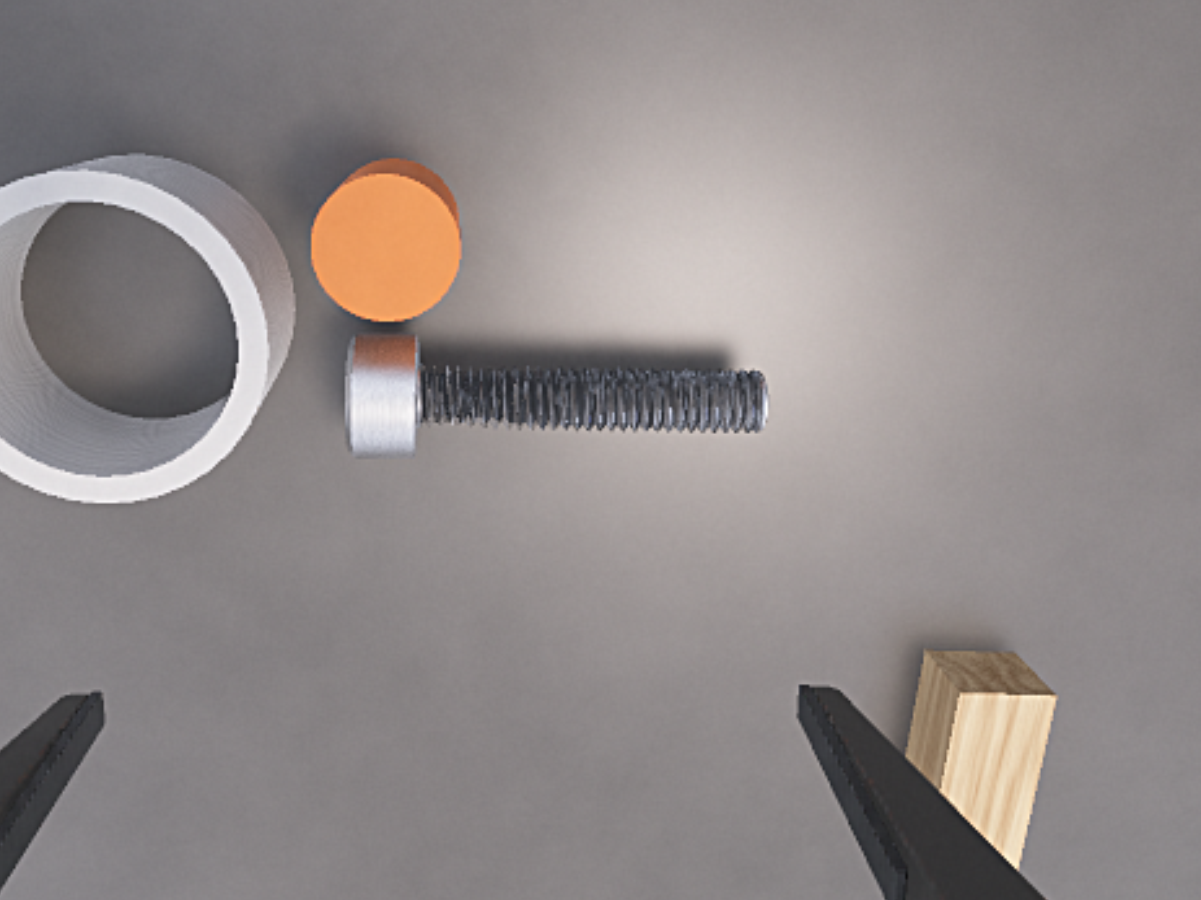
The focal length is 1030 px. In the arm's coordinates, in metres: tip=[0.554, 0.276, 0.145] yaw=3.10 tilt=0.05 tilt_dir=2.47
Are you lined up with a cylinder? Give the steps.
Cylinder: pixel (387, 239)
Going straight down, the gripper lands at: (452, 387)
Gap right in the image ≈ -0.016 m
Gap up in the image ≈ 0.049 m
Image right, in the arm's axes = (cos(yaw), sin(yaw)) = (cos(3.10), sin(3.10)) = (-0.999, 0.042)
Image up, in the arm's axes = (-sin(yaw), cos(yaw)) = (-0.042, -0.999)
Move = gap right · image right + gap up · image up = -0.016 · (-0.999, 0.042) + 0.049 · (-0.042, -0.999) = (0.014, -0.050) m
Goal = tip + move = (0.554, 0.276) + (0.014, -0.050) = (0.568, 0.226) m
Length of the move = √(0.014² + (-0.050)²) = 0.052 m
Lined up (within 0.02 m)? 0.052 ≥ 0.02, so no
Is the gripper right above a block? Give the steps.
Block: pixel (984, 740)
Going straight down, the gripper lands at: (452, 387)
Gap right in the image ≈ 0.175 m
Gap up in the image ≈ -0.127 m
Image right, in the arm's axes = (cos(yaw), sin(yaw)) = (cos(3.10), sin(3.10)) = (-0.999, 0.042)
Image up, in the arm's axes = (-sin(yaw), cos(yaw)) = (-0.042, -0.999)
Move = gap right · image right + gap up · image up = 0.175 · (-0.999, 0.042) + (-0.127) · (-0.042, -0.999) = (-0.169, 0.134) m
Goal = tip + move = (0.554, 0.276) + (-0.169, 0.134) = (0.385, 0.410) m
Length of the move = √((-0.169)² + 0.134²) = 0.216 m
Lined up (within 0.02 m)? 0.216 ≥ 0.02, so no
